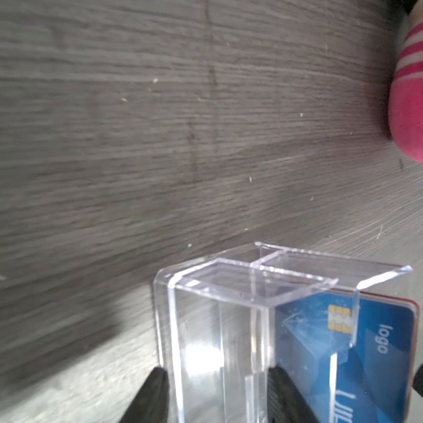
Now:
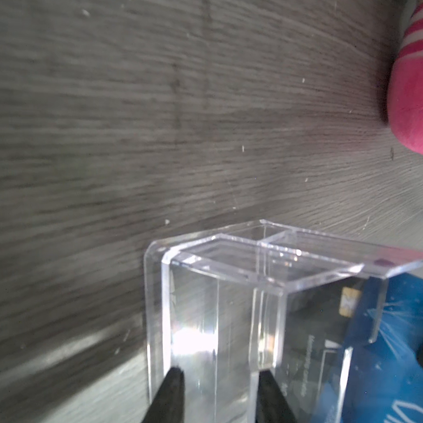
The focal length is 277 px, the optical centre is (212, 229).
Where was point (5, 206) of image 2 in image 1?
[73, 243]
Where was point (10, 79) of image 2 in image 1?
[76, 154]
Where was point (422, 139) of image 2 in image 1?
out of view
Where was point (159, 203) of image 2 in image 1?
[182, 231]
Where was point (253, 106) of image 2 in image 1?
[257, 143]
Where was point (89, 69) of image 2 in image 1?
[127, 138]
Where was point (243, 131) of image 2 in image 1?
[249, 165]
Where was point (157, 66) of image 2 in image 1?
[176, 127]
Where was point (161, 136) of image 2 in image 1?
[182, 178]
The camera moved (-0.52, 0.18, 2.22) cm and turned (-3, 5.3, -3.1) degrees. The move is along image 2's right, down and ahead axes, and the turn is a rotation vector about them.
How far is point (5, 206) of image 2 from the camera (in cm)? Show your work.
Match in image 1: (73, 243)
Lens distortion: small
Without the rotation = (73, 243) rotated by (3, -5.3, 3.1) degrees = (39, 220)
Disparity in x = 39 - 5 = 34 px
Pixels from centre = 39 - 212 = -173 px
Depth = (focal length · move right - pixels from centre · move ahead) / disparity = (277 · (-0.52) - (-173) · 2.22) / 34 = (-144.04 - (-384.06)) / 34 = 240.02 / 34 = 7.1 cm
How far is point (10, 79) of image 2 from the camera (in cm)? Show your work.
Match in image 1: (76, 154)
Lens distortion: small, but non-square pixels can throw off triangulation
Depth by eye ≈ 6.5 cm
